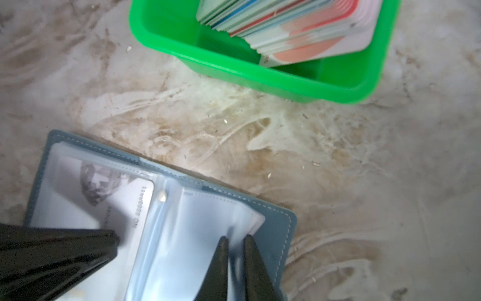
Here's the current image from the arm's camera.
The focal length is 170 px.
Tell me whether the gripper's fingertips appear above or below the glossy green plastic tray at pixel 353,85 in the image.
Below.

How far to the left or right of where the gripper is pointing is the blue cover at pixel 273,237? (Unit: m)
0.02 right

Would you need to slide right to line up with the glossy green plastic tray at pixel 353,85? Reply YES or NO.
YES.

